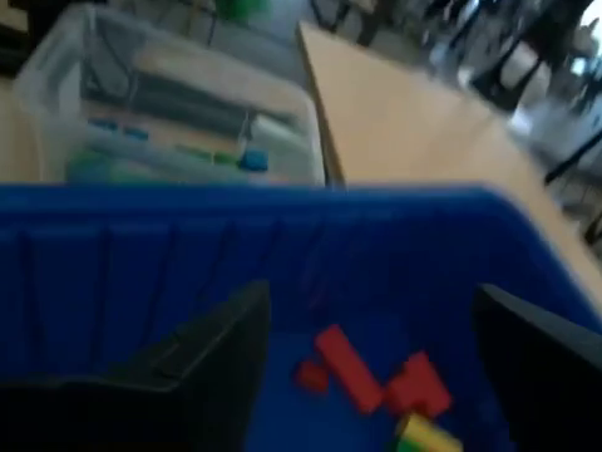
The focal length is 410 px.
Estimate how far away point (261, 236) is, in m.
0.26
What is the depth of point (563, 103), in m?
3.98
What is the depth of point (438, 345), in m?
0.45
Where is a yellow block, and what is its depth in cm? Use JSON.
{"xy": [419, 431], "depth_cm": 38.4}
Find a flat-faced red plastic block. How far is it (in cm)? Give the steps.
Position in the image: (344, 362)
Endpoints: (322, 331), (376, 407)
Span in pixels = √((376 - 322)² + (407 - 331)²) = 93 px
Actual span ≈ 9.2 cm
Distance from the camera = focal length × actual span / span in pixels = 410 × 9.2 / 93 = 40.6 cm
